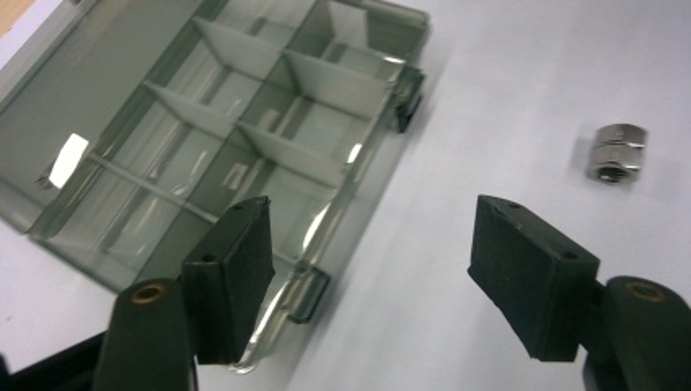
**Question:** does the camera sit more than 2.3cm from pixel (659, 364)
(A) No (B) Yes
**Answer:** (B) Yes

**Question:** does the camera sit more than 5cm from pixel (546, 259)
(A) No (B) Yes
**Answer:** (B) Yes

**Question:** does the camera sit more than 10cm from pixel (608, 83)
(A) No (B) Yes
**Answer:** (B) Yes

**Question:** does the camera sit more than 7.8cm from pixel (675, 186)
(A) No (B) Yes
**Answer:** (B) Yes

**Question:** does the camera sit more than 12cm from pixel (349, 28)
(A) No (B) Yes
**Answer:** (B) Yes

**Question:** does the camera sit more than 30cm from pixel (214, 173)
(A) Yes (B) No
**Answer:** (B) No

